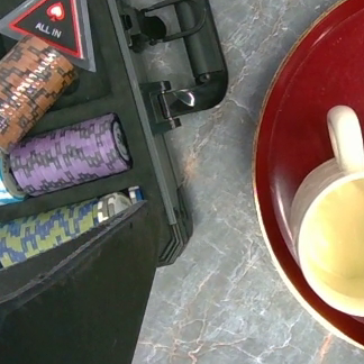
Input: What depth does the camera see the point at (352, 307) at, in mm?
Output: Looks like 289 mm.
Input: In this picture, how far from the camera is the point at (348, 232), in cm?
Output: Somewhere near 36.3 cm.
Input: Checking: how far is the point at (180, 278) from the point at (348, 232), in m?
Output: 0.139 m
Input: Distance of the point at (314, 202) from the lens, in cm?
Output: I'd say 28.7 cm.
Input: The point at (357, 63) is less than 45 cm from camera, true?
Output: yes
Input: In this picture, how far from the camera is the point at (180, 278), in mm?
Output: Close to 404 mm.
